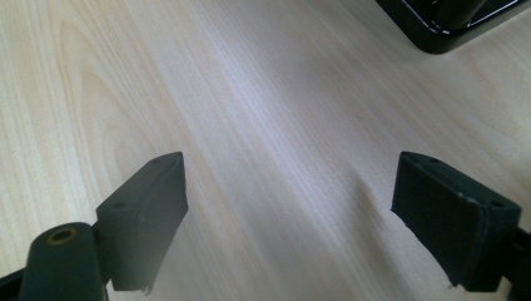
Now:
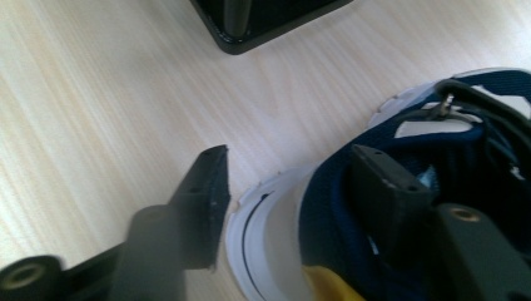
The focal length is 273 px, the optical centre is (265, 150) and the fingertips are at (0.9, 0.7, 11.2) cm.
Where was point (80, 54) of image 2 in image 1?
[249, 64]
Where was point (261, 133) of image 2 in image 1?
[493, 157]
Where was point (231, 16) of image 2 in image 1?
[453, 2]
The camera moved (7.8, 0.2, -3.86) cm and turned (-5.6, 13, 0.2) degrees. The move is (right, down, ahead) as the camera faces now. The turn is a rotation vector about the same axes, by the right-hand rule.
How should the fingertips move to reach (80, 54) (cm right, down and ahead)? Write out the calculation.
In image 1: (249, 64)
Lens distortion: small
With the camera's turn undone = (249, 64) rotated by (5.6, -13, -0.2) degrees = (183, 29)
Disparity in x = 183 - 80 = 103 px
Pixels from centre = 183 - 265 = -82 px
Depth = (focal length * move right - pixels from centre * move ahead) / disparity = (273 * 7.8 - (-82) * (-3.86)) / 103 = (2129.4 - 316.52) / 103 = 1812.88 / 103 = 17.6 cm
Right of the camera = (x - centre x) * depth / focal length = (80 - 265) * 17.6 / 273 = -11.9 cm
Down from the camera = (y - centre y) * depth / focal length = (54 - 150) * 17.6 / 273 = -6.2 cm
From the fingertips = (right, down, depth) - fingertips = (-11.9, -6.2, 17.6) - (0.9, 0.7, 11.2) = (-12.8, -6.9, 6.4) cm
If I closed now, would that point be between the fingertips? no
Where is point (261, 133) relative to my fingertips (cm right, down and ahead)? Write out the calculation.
In image 1: (493, 157)
Lens distortion: small
With the camera's turn undone = (493, 157) rotated by (5.6, -13, -0.2) degrees = (404, 130)
Disparity in x = 404 - 261 = 143 px
Pixels from centre = 404 - 265 = 139 px
Depth = (focal length * move right - pixels from centre * move ahead) / disparity = (273 * 7.8 - 139 * (-3.86)) / 143 = (2129.4 - (-536.54)) / 143 = 2665.94 / 143 = 18.6 cm
Right of the camera = (x - centre x) * depth / focal length = (261 - 265) * 18.6 / 273 = -0.3 cm
Down from the camera = (y - centre y) * depth / focal length = (133 - 150) * 18.6 / 273 = -1.2 cm
From the fingertips = (right, down, depth) - fingertips = (-0.3, -1.2, 18.6) - (0.9, 0.7, 11.2) = (-1.2, -1.9, 7.4) cm
If I closed now, would that point be between the fingertips? no
